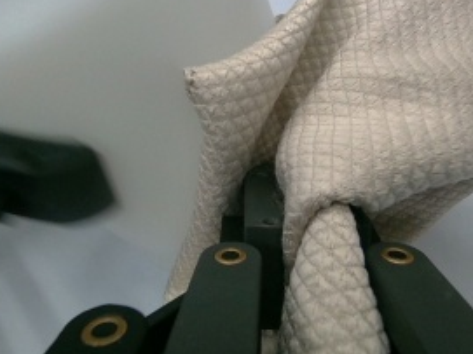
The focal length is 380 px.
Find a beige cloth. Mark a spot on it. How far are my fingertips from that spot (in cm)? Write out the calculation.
Where the fingertips would meet: at (289, 205), depth ≈ 11.2 cm
Beige cloth: at (377, 131), depth ≈ 8.6 cm
Forward = object depth − fingertip depth = 8.6 − 11.2 = -2.6 cm
Right of the fingertips ≈ 1.8 cm
Down from the fingertips ≈ -1.9 cm
Total distance = √(forward² + right² + down²) = √((-2.6)² + 1.8² + (-1.9)²) = 3.7 cm
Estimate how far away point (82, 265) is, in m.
0.196
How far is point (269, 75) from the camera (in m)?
0.090
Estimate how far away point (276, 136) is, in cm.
10.9
